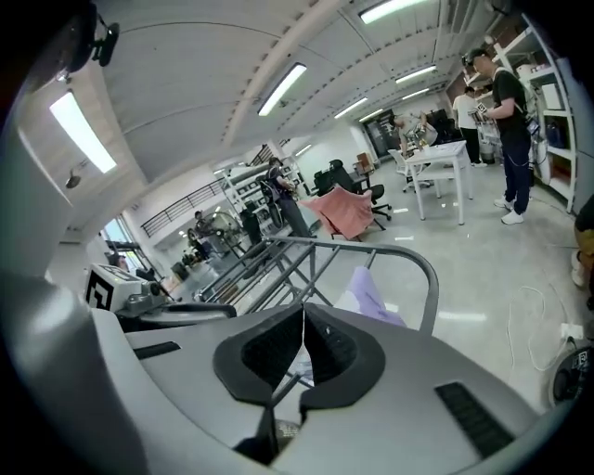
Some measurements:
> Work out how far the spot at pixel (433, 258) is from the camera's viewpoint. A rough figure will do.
1.0 m
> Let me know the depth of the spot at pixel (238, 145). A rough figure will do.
3.0 m
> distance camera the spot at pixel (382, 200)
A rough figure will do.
2.6 m
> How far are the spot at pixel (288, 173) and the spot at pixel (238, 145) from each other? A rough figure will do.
1.5 m
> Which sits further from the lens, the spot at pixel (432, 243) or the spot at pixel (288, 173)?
The spot at pixel (288, 173)
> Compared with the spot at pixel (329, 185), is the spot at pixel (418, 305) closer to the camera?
Yes
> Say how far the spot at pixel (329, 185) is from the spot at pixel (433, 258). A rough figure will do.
2.7 m
